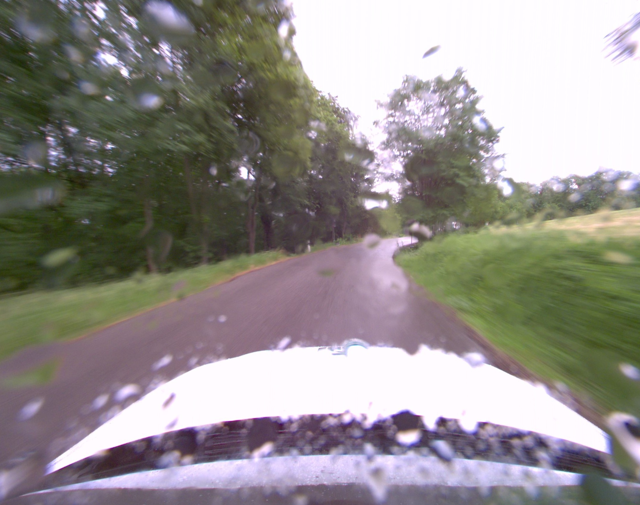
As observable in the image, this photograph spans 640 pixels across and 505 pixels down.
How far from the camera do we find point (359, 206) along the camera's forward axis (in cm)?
4872

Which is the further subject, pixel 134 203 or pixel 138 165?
pixel 134 203

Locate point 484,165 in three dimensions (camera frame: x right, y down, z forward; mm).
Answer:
(11224, -5839, 18954)

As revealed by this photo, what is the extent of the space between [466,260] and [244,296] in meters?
6.69

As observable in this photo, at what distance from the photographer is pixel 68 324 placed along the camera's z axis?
5159 millimetres

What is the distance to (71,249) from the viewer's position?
16976 millimetres

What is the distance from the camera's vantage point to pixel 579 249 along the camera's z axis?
537cm

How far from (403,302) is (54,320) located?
20.7 feet

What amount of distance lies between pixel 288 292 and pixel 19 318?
4.86m

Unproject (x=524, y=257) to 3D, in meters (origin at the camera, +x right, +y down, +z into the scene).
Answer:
(4.47, 0.12, 6.15)

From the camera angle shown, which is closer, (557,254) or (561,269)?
(561,269)

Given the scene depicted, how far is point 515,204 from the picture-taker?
74921 mm

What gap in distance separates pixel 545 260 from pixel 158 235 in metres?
17.4

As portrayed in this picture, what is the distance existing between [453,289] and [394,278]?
10.1 feet

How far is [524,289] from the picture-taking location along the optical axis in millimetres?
5586

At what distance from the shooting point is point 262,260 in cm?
1440

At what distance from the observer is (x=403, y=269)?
40.9 feet

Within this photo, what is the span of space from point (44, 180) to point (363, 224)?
41037 mm

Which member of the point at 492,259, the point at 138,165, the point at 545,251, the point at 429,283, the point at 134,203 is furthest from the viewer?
the point at 134,203

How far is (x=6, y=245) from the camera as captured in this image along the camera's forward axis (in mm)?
9944

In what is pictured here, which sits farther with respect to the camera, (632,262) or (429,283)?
(429,283)

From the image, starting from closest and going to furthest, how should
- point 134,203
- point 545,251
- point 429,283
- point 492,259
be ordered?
point 545,251
point 492,259
point 429,283
point 134,203

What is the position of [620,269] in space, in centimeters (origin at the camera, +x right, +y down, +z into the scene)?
(485, 27, 446)
